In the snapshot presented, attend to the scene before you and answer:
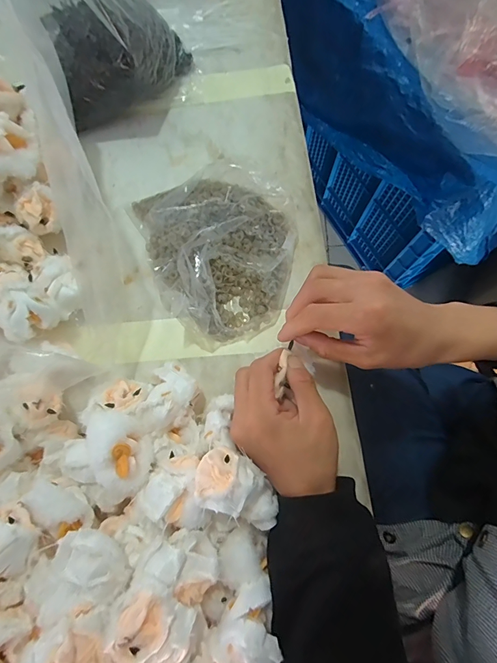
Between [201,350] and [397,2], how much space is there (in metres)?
0.763

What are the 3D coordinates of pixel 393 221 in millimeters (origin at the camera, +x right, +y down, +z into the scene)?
(362, -273, 924)

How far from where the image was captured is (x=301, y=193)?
1.371ft

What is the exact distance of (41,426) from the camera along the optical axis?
0.325 metres

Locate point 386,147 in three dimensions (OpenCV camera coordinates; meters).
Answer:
(0.294, -0.391, 0.789)

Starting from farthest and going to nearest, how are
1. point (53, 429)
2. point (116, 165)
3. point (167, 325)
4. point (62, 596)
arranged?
point (116, 165) > point (167, 325) > point (53, 429) > point (62, 596)

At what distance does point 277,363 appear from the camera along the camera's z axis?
0.321 metres

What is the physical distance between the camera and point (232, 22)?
1.583 feet

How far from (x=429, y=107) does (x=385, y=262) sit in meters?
0.427

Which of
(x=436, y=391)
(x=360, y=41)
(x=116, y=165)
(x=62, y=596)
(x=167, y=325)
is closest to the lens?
(x=62, y=596)

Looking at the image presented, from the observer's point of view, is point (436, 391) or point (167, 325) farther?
point (436, 391)

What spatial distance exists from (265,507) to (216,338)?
16.1 cm

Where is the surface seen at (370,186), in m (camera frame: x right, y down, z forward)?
(0.304, -0.360, 0.925)

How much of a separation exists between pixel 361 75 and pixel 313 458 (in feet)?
2.592

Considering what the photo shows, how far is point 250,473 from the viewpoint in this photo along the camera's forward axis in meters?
0.289

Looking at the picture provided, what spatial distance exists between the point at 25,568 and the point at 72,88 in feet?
1.483

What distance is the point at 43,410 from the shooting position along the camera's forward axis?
0.321m

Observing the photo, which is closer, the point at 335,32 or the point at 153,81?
the point at 153,81

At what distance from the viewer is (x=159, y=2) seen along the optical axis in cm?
45.6

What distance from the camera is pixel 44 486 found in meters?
0.302

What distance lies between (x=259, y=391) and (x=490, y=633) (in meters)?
0.243

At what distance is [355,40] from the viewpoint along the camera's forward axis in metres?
0.730

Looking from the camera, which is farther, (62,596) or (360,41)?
(360,41)
